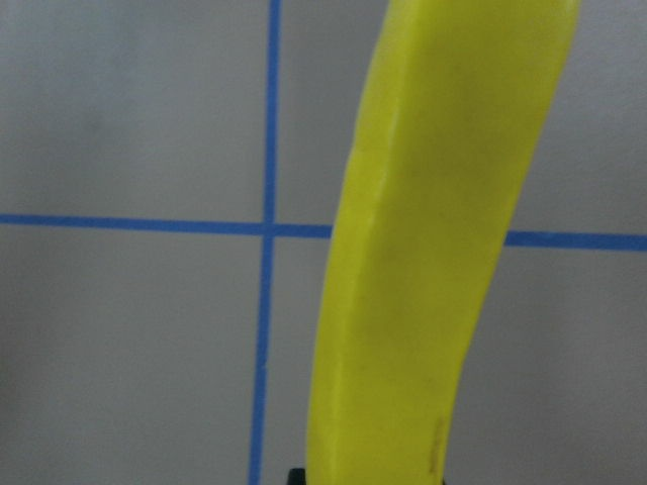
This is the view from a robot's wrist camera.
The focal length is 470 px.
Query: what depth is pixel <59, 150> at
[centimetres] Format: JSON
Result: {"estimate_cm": 48}
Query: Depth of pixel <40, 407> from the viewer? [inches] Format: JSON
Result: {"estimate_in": 18}
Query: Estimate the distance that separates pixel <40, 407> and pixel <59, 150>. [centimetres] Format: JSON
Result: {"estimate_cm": 26}
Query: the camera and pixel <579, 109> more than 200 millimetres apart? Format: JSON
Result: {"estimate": true}
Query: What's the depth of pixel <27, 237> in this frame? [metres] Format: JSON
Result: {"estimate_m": 0.49}
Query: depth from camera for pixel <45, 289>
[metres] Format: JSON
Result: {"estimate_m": 0.47}
